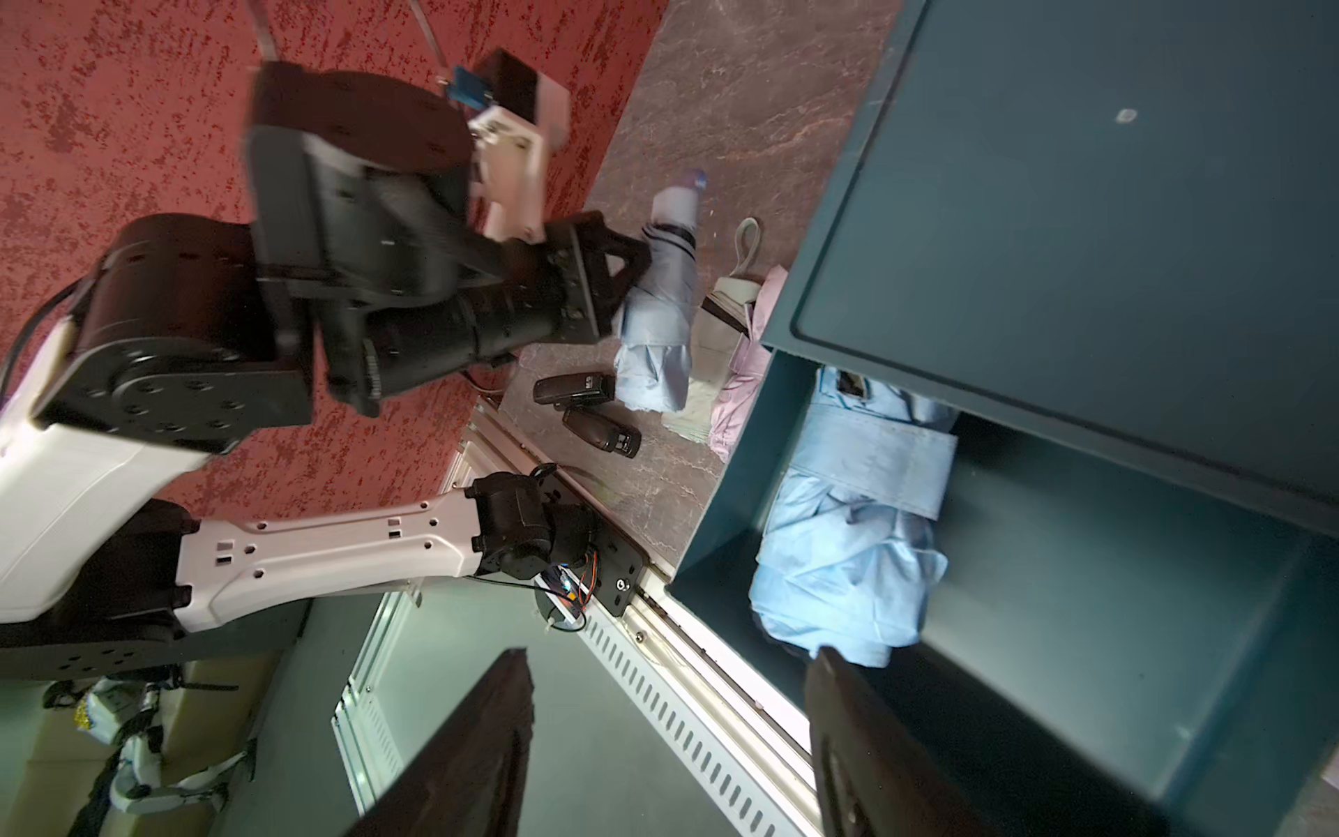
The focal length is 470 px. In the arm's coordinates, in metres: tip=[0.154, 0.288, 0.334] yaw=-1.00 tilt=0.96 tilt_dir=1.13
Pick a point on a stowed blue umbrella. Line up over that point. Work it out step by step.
Stowed blue umbrella: pixel (849, 552)
Spot straight below the gripper: (847, 625)
Offset right in the picture ≈ 0.005 m
Offset up in the picture ≈ 0.026 m
Picture right, in the arm's axes = (cos(yaw), sin(yaw)) = (cos(-1.00), sin(-1.00)) = (0.540, -0.841)
Picture up, in the arm's axes = (-sin(yaw), cos(yaw)) = (0.841, 0.540)
Move = offset right × picture right + offset up × picture up = 0.005 × (0.540, -0.841) + 0.026 × (0.841, 0.540) = (0.025, 0.010) m
New position = tip + move = (0.154, 0.288) + (0.025, 0.010) = (0.179, 0.298) m
Distance to move = √(0.025² + 0.010²) = 0.027 m
Lined up already (within 0.02 m)? 0.027 ≥ 0.02, so no
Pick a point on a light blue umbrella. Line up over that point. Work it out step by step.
Light blue umbrella: pixel (657, 319)
Spot straight below the gripper: (847, 625)
Offset right in the picture ≈ -0.121 m
Offset up in the picture ≈ 0.178 m
Picture right, in the arm's axes = (cos(yaw), sin(yaw)) = (cos(-1.00), sin(-1.00)) = (0.540, -0.841)
Picture up, in the arm's axes = (-sin(yaw), cos(yaw)) = (0.841, 0.540)
Move = offset right × picture right + offset up × picture up = -0.121 × (0.540, -0.841) + 0.178 × (0.841, 0.540) = (0.084, 0.198) m
New position = tip + move = (0.154, 0.288) + (0.084, 0.198) = (0.238, 0.486) m
Distance to move = √(0.084² + 0.198²) = 0.215 m
Lined up already (within 0.02 m)? 0.215 ≥ 0.02, so no
